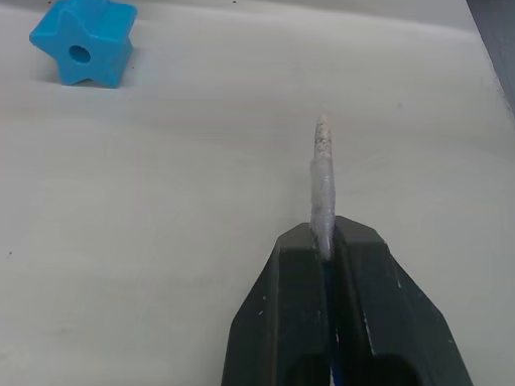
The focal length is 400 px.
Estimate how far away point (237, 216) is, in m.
0.125
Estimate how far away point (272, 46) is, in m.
0.192
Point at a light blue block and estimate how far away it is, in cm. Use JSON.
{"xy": [84, 31], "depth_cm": 14.1}
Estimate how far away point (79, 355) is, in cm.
9.6
